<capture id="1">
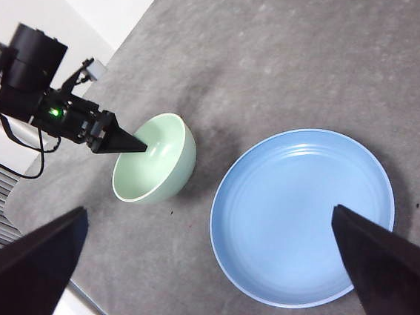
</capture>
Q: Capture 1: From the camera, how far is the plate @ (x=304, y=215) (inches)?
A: Around 14.5 inches.
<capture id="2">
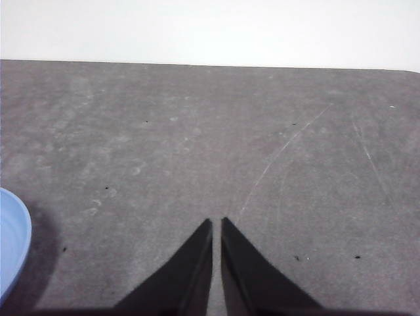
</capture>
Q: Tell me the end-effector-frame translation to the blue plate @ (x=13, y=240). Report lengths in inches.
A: Left 6.6 inches, down 3.2 inches, forward 3.9 inches.
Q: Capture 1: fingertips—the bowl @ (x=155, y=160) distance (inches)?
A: Around 15.8 inches.
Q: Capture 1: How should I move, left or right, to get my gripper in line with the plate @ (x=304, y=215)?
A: Right.
